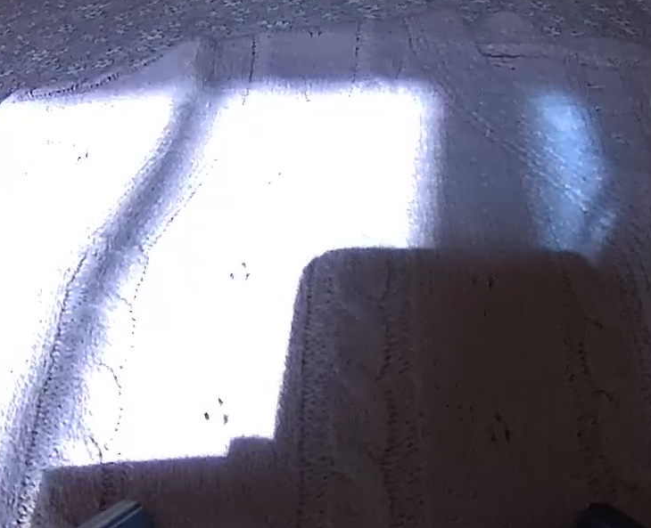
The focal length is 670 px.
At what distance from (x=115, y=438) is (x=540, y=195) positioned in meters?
0.16

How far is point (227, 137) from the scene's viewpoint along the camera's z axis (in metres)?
0.27

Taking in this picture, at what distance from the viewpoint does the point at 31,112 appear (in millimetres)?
303

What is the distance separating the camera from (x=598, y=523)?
121 mm

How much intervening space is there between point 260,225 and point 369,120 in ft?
0.24

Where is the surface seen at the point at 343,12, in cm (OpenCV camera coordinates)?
(0.9, -14.6, 36.6)

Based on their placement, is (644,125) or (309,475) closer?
(309,475)

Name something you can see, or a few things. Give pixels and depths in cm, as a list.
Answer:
- pink knit cardigan [498,420]: 16.7 cm

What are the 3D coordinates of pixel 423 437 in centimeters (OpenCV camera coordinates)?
(2.5, 4.4, 16.6)

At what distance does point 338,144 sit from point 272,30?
12.9 cm

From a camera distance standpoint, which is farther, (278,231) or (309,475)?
(278,231)

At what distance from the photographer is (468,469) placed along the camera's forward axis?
158 millimetres

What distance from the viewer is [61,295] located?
21.3 cm

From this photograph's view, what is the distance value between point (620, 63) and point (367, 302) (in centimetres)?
20.1

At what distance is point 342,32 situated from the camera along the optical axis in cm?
32.3

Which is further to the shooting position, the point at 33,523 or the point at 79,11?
the point at 79,11

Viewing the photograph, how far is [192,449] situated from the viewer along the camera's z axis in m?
0.17

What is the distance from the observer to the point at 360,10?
14.36 inches
